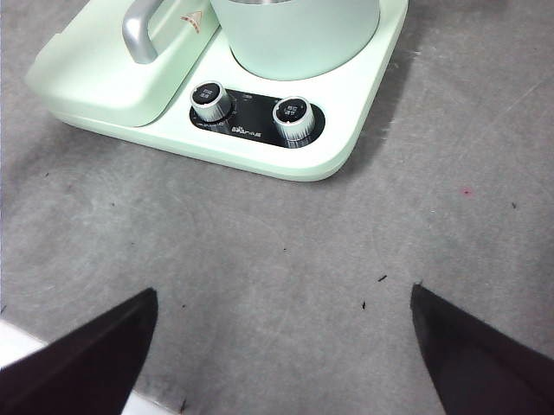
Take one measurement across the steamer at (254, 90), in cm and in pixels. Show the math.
Actual span ≈ 34.4 cm
Endpoints: (33, 90), (376, 90)
Apparent span = 376 − 33 = 343 px
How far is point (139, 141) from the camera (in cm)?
40.4
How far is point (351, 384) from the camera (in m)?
0.288
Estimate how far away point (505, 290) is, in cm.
29.5
